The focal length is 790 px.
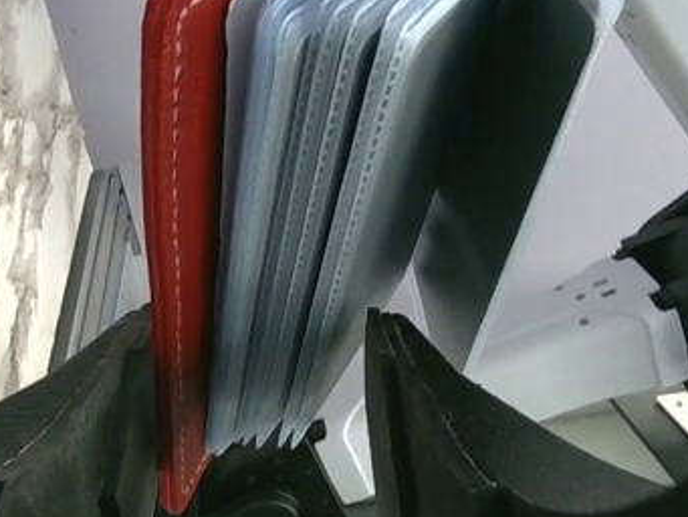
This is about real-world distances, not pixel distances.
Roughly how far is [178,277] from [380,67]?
0.039 metres

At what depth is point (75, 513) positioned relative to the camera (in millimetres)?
83

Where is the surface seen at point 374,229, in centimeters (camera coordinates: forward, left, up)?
(12.2, -0.5, 0.5)

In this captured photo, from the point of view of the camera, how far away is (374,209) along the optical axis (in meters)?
0.115

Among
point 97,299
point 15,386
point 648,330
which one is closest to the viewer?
point 15,386

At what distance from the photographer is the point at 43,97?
19.55 inches

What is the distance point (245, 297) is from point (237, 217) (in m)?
0.015

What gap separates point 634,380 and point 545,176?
1.121ft

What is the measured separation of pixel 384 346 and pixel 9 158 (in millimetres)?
352

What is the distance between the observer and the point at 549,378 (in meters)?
0.431

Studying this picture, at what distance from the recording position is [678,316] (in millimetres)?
411

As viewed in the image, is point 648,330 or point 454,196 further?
point 648,330

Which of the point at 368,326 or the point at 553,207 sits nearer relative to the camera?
the point at 368,326

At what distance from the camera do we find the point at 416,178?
0.137 meters

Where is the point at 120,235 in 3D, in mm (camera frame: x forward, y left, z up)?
(655, 188, 20)

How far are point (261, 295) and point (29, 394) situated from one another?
0.035 m

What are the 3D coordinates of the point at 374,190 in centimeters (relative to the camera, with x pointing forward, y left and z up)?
(11.0, -0.4, 0.9)

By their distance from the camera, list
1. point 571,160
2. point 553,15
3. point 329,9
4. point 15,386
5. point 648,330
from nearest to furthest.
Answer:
point 329,9 → point 553,15 → point 15,386 → point 648,330 → point 571,160

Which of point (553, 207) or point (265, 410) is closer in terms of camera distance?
point (265, 410)

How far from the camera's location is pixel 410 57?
94 millimetres

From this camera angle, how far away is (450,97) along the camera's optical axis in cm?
13.1

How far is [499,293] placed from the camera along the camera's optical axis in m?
0.144

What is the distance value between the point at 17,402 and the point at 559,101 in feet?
0.285
